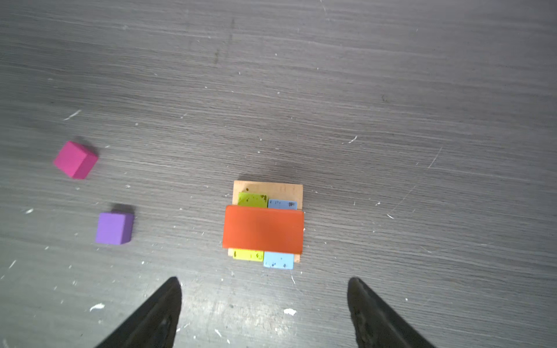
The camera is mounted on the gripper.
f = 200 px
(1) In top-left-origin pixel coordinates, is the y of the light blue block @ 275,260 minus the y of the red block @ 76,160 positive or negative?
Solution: Positive
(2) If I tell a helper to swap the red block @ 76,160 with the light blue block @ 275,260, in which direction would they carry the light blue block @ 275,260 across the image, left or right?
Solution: Left
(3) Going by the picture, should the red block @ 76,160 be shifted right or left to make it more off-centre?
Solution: Left
